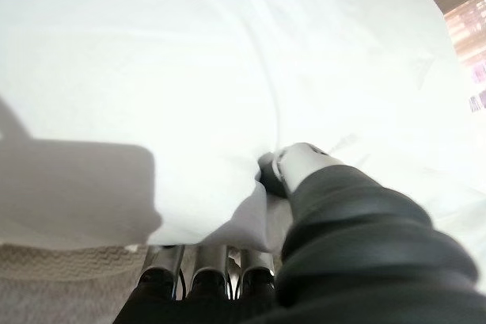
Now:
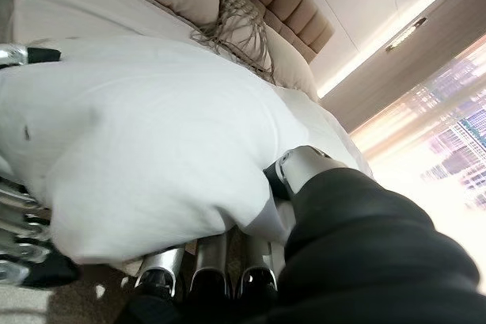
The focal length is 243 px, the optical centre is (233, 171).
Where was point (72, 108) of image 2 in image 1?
out of view
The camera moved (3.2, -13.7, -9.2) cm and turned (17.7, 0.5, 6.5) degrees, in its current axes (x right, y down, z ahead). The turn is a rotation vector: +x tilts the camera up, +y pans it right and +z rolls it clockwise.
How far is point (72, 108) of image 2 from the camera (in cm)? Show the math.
Match in image 1: out of view, so can't triangulate
Depth ~ 9.5 cm
